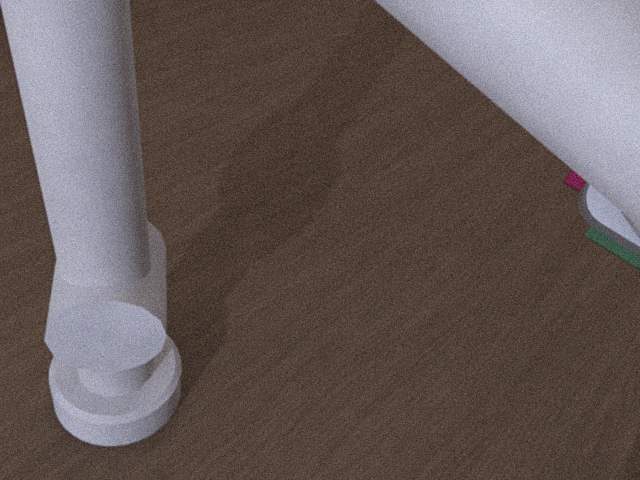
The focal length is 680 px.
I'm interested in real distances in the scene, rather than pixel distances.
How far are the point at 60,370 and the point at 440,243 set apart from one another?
1.187ft

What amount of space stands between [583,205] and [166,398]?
0.944ft

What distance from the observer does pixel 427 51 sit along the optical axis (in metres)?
0.935

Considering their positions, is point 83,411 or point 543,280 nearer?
point 83,411

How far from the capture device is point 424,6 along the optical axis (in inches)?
7.52

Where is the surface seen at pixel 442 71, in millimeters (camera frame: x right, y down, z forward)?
(162, -222, 901)

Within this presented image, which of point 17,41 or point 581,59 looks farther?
point 17,41

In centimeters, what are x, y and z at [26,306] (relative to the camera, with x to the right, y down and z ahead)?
(-22.8, 5.2, 53.0)

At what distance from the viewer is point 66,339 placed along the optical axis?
383 mm

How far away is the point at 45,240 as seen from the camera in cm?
58.2

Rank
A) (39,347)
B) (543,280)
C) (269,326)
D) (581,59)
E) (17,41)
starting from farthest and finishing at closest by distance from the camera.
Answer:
(543,280), (269,326), (39,347), (17,41), (581,59)

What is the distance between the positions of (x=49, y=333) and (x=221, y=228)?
0.862 ft

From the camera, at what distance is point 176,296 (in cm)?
56.0

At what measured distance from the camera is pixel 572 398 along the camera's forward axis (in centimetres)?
54.8

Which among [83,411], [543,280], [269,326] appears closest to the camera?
[83,411]

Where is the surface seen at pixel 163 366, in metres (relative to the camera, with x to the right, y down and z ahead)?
(-0.107, 0.087, 0.469)

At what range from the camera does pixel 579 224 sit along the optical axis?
711mm

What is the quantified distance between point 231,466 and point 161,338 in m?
0.121

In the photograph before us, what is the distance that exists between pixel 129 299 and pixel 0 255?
0.815 ft

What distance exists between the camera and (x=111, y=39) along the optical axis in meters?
0.282

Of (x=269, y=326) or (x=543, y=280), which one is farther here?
(x=543, y=280)

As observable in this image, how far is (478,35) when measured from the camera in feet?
0.617

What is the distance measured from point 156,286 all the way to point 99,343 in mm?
45
